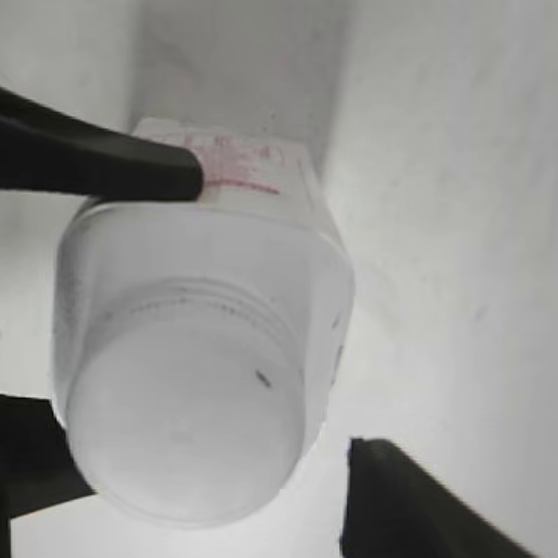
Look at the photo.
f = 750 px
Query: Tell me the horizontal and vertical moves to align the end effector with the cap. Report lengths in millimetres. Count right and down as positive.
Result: (+1, -12)
